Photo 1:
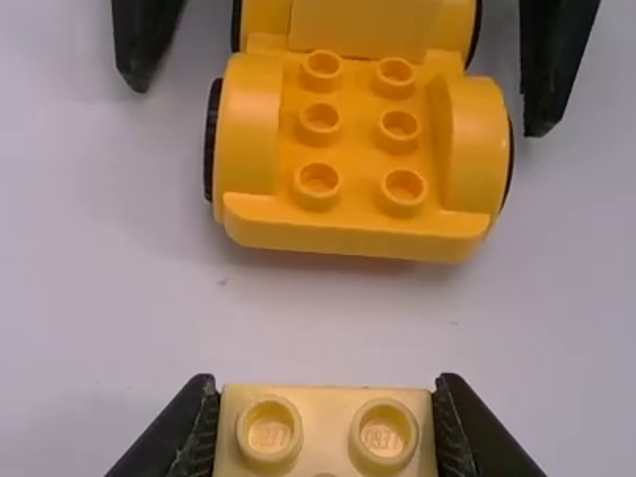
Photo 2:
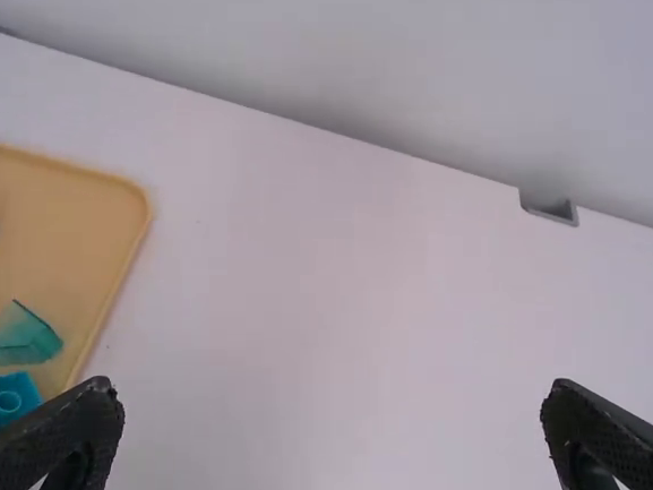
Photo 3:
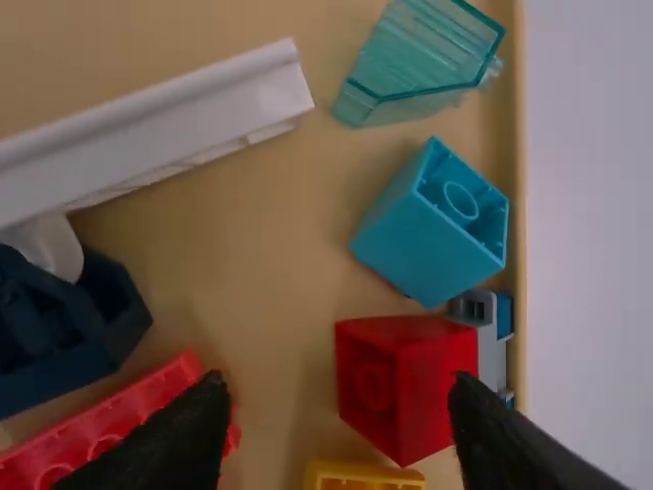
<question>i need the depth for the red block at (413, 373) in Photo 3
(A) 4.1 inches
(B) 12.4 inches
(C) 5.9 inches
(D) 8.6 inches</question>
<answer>A</answer>
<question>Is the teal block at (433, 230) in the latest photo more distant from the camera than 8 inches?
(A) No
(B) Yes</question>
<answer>A</answer>
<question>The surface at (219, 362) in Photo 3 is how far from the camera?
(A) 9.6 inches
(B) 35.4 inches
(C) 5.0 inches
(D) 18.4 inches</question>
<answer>C</answer>
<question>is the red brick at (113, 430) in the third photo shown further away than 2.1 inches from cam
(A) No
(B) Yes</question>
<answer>B</answer>
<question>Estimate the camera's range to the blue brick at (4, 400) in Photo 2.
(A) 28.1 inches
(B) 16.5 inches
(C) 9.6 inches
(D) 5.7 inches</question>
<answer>C</answer>
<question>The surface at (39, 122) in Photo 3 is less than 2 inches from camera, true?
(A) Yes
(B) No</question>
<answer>B</answer>
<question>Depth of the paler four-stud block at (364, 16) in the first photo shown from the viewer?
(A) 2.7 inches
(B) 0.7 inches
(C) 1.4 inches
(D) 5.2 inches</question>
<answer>D</answer>
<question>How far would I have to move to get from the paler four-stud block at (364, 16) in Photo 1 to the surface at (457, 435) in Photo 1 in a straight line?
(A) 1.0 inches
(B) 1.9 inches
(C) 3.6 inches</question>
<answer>C</answer>
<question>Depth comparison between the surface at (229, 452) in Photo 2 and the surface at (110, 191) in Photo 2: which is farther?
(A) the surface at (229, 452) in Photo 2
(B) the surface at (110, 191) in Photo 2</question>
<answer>B</answer>
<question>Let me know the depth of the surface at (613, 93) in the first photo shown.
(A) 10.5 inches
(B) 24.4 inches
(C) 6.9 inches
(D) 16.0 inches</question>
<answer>C</answer>
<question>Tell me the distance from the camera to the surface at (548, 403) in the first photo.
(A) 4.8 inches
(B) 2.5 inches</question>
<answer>A</answer>
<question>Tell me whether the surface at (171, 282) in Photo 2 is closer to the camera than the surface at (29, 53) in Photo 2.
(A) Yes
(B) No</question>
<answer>A</answer>
